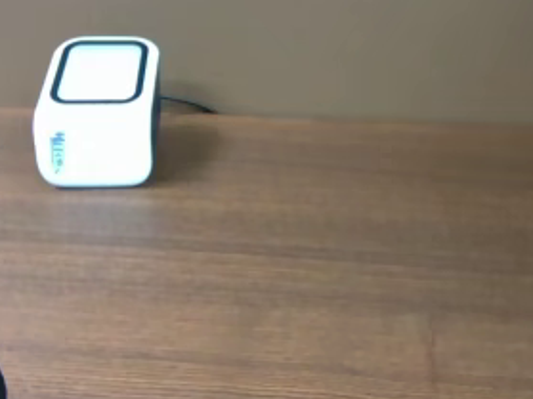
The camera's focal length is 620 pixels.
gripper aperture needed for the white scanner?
~3.7 inches
